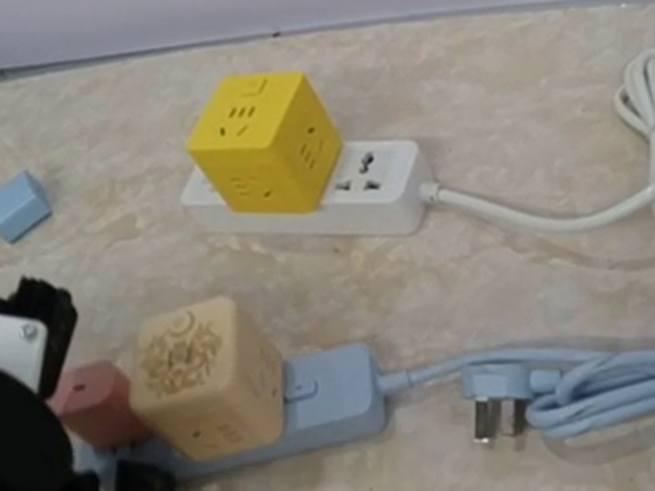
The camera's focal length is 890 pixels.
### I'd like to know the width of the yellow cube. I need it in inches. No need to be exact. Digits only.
4

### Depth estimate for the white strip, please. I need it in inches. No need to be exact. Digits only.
20

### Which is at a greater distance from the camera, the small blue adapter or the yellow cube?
small blue adapter

